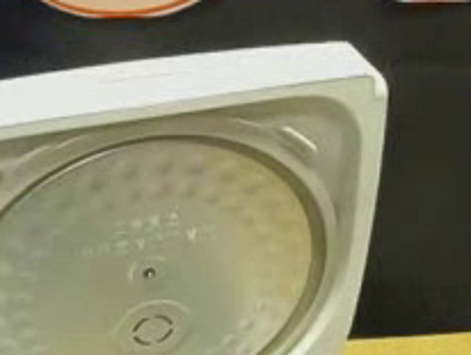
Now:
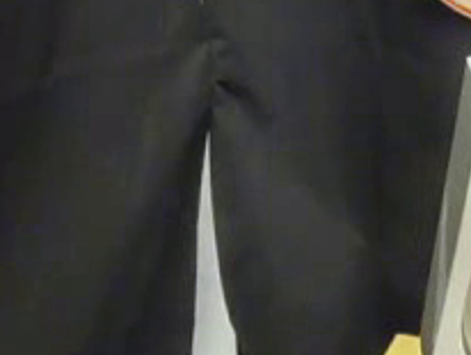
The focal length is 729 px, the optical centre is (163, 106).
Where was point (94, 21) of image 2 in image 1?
out of view
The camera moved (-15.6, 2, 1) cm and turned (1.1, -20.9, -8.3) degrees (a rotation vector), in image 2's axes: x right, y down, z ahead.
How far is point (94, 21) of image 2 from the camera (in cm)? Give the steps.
Same point in image 1: out of view, so can't triangulate
Depth ≈ 81.8 cm
